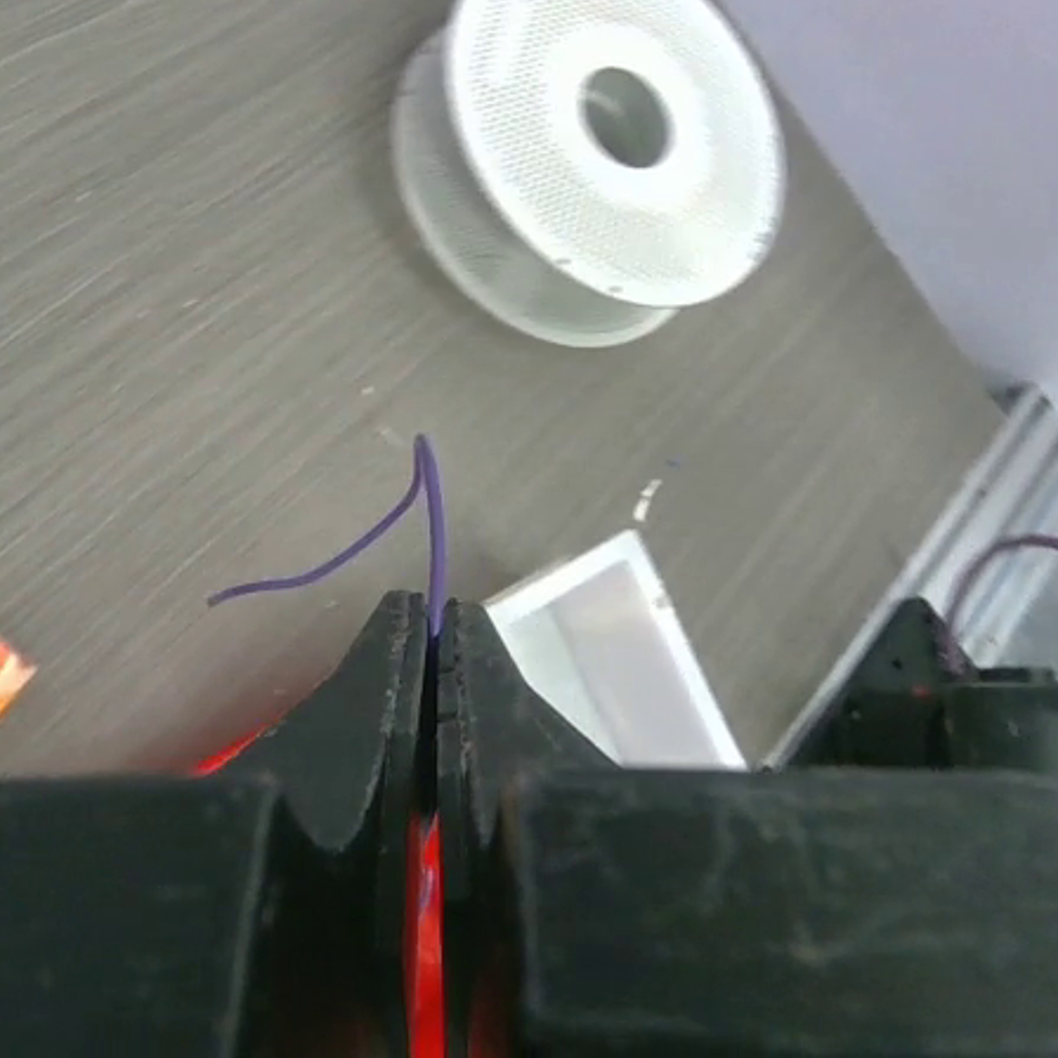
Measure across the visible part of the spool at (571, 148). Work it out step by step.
Actual size ≈ 20.5 cm
Edges: (428, 244), (739, 37)
Size in the image = √((739 − 428)² + (244 − 37)²) = 374 px
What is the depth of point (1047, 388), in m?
0.715
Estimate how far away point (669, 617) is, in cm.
44.8
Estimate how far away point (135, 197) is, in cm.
45.8
